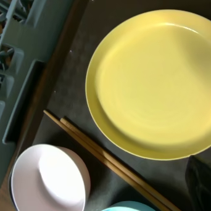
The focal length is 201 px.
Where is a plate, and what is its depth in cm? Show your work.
Location: (167, 81)
Edge pixels: (166, 9), (166, 160)
Apparent size = 160 - 9 = 151 px
True size ≈ 18.7 cm
Distance from the camera = focal length · true size / apparent size = 201 · 18.7 / 151 = 24.9 cm
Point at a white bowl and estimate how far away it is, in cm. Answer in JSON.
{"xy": [50, 177], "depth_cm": 31.8}
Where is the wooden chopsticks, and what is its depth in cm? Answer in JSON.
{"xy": [99, 152], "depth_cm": 28.9}
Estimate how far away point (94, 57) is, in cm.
28.6
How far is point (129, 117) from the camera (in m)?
0.275
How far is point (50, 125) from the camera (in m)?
0.327
